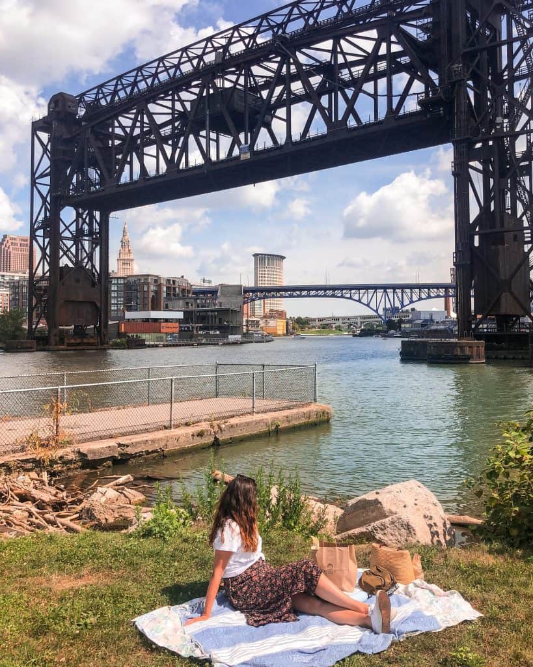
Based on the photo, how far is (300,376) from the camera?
21312 mm

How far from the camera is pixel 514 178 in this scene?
52.7 m

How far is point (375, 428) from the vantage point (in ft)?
61.1

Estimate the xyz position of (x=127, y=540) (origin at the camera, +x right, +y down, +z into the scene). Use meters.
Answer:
(-1.60, 2.38, 6.82)

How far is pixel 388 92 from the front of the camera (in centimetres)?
4766

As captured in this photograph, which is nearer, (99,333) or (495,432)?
(495,432)

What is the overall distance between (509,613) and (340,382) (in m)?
31.3

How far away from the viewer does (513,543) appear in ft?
21.7

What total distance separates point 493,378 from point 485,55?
2960 centimetres

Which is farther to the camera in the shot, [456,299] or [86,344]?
[86,344]

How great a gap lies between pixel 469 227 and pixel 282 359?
24.7 meters

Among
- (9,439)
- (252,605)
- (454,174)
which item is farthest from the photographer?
(454,174)

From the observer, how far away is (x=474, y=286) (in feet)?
164

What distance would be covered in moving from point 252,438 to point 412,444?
437cm

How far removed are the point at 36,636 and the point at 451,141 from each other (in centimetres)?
5082

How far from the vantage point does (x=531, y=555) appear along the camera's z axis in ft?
20.4

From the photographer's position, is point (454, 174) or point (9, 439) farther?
point (454, 174)

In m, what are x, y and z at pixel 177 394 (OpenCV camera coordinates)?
(-3.60, 2.46, 23.91)

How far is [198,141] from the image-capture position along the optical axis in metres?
59.8

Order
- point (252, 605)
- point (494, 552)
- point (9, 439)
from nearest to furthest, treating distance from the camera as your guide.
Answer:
point (252, 605)
point (494, 552)
point (9, 439)

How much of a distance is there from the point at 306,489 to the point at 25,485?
16.6ft

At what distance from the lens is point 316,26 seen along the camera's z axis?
50500 mm

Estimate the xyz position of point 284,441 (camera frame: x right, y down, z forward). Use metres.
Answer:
(0.48, 2.97, 16.31)
